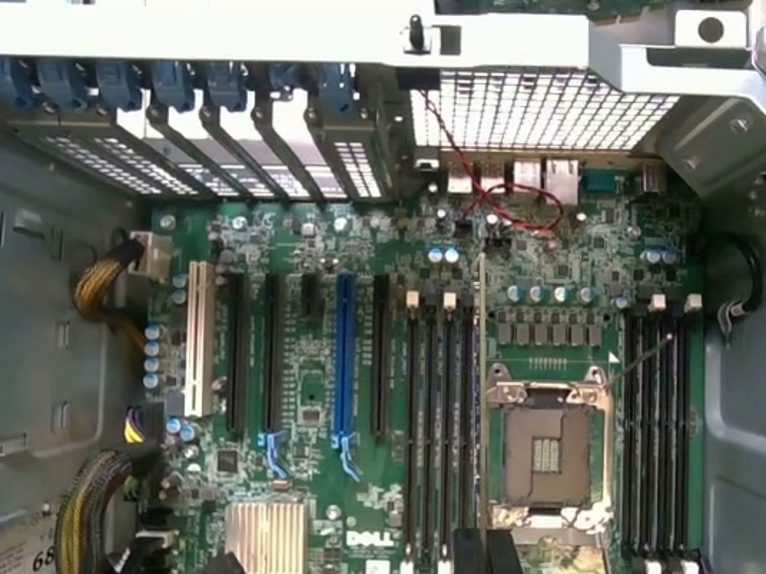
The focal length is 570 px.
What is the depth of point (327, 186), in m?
0.301
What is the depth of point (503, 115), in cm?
24.9
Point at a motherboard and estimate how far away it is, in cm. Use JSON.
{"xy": [380, 378], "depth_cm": 32.0}
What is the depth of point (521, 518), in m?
0.318
